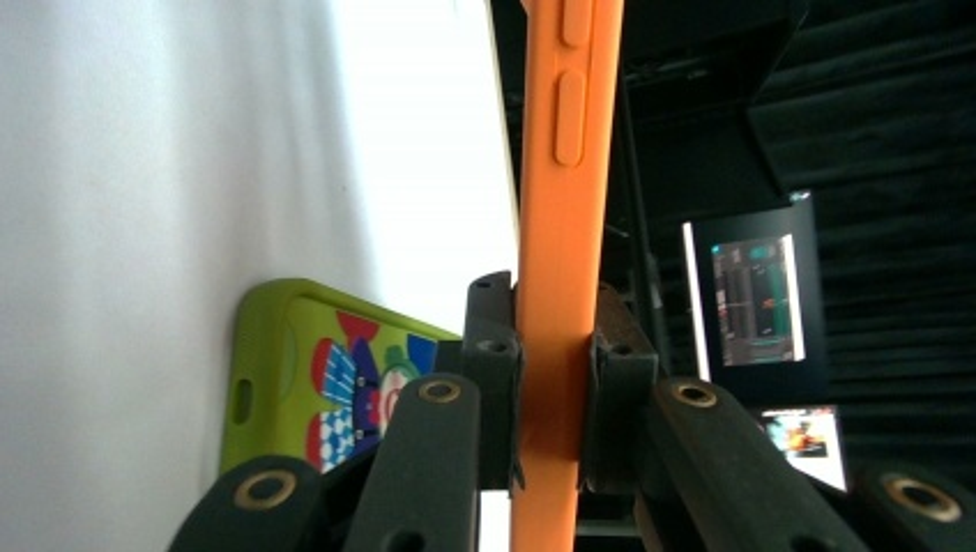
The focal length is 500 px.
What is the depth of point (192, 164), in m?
0.133
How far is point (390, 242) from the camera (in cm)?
22.5
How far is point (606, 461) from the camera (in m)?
0.076
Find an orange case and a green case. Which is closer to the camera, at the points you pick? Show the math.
Orange case: pixel (574, 26), depth: about 6.8 cm
Green case: pixel (330, 353), depth: about 16.1 cm
Comparison: 6.8 < 16.1
Closer: orange case
